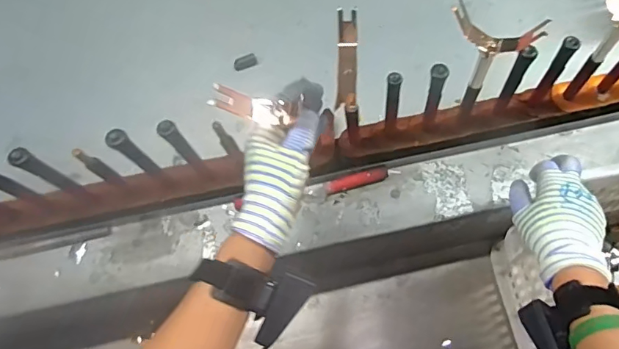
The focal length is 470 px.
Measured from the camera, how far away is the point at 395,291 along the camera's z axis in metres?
0.768

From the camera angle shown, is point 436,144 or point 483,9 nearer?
point 436,144

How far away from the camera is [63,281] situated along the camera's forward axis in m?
0.652

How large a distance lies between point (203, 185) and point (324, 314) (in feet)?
0.990

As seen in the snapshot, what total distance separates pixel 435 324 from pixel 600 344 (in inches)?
15.43

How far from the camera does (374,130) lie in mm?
641

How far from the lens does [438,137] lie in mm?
626

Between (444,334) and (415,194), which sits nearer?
(415,194)

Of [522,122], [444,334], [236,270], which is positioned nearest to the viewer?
[236,270]

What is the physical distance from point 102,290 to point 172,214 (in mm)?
128

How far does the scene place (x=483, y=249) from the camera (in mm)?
753

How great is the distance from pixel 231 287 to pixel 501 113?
430 millimetres

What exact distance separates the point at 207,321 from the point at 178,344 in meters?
0.028

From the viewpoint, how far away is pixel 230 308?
0.418 metres

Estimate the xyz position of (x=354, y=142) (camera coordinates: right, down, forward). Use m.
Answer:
(0.061, -0.041, 0.625)

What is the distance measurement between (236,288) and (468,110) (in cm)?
37.6

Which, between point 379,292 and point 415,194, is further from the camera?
point 379,292

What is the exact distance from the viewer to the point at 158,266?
2.114ft

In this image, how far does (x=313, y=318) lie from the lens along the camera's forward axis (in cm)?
77.5

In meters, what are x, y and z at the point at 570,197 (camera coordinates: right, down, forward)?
(0.270, 0.024, 0.464)

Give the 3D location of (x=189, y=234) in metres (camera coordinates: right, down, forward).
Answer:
(-0.157, 0.080, 0.654)

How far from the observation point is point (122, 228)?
26.42 inches

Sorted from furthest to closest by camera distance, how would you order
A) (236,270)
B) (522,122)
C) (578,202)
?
(522,122)
(578,202)
(236,270)
